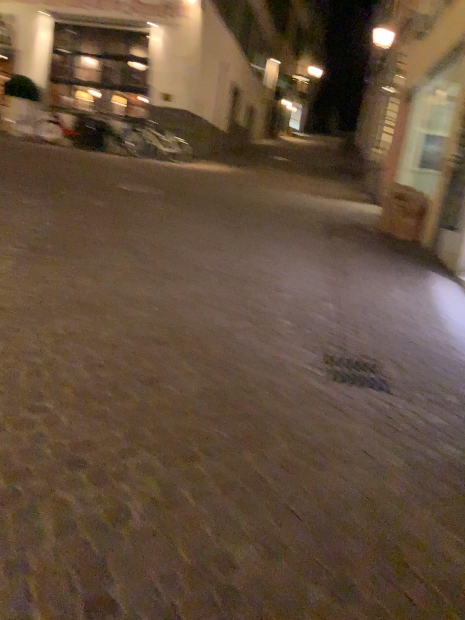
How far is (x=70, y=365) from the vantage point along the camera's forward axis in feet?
8.84

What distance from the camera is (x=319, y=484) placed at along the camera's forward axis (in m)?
2.04

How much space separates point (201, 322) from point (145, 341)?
576 mm

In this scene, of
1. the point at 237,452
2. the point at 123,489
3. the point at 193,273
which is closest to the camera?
the point at 123,489

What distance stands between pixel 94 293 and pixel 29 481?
2.09 m

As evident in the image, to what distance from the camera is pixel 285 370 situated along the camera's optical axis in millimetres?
3096

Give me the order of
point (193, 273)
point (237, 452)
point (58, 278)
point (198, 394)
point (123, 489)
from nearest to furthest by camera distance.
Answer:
point (123, 489) → point (237, 452) → point (198, 394) → point (58, 278) → point (193, 273)

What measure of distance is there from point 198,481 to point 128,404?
633mm

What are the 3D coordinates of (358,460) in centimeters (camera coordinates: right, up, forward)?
(56, -69, 226)

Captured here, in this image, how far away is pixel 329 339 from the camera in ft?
12.3

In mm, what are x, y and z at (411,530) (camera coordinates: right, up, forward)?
(658, -830, 1879)

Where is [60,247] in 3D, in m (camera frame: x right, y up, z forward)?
(-1.56, 0.51, 4.68)

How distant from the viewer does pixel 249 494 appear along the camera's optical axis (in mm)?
1917

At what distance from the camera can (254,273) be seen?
16.3 feet

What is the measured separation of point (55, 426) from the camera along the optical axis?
7.09ft

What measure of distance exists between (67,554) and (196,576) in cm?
39

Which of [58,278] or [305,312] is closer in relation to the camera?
[58,278]

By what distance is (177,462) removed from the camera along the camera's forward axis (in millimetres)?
2041

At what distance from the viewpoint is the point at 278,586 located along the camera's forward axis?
1540 mm

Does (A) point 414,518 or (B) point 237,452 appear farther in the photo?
(B) point 237,452

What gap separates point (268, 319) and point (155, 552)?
2.44 metres

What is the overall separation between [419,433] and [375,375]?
0.72m
